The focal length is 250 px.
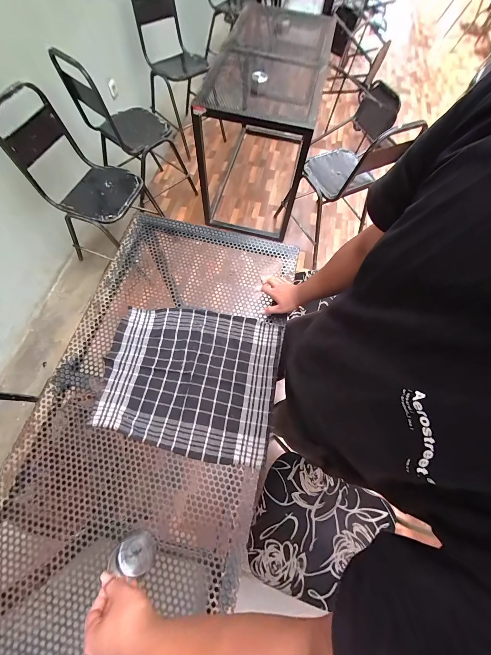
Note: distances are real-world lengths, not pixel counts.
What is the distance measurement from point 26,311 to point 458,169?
1.975 m

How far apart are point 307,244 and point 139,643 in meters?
1.774

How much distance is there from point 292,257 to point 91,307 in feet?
2.129

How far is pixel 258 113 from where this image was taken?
2.075 m

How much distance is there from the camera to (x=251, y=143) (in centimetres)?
214.3

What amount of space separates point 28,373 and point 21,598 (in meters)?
1.176

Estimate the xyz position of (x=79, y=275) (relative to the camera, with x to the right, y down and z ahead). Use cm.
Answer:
(-101.7, -32.0, 151.4)

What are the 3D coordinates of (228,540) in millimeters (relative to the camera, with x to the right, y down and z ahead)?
(-37, 470, 546)

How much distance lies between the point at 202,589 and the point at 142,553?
0.476 ft

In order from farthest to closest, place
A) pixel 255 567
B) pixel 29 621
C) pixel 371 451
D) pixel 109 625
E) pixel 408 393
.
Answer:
pixel 255 567, pixel 29 621, pixel 109 625, pixel 371 451, pixel 408 393

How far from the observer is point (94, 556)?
0.531 metres

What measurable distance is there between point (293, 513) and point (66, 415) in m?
0.738

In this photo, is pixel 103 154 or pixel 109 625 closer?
pixel 109 625

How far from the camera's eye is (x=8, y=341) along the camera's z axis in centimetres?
136.2

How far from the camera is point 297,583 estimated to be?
0.730 m

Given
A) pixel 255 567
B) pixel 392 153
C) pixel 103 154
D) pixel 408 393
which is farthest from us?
pixel 103 154

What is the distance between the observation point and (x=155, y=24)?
5.768ft

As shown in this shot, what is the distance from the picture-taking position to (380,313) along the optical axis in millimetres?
254

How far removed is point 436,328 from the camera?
19.8 centimetres

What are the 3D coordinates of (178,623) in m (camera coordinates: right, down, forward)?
(-0.083, 0.366, 0.305)

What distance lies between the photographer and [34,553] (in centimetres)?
53.6

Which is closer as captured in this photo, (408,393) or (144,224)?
(408,393)

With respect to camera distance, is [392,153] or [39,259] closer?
[392,153]
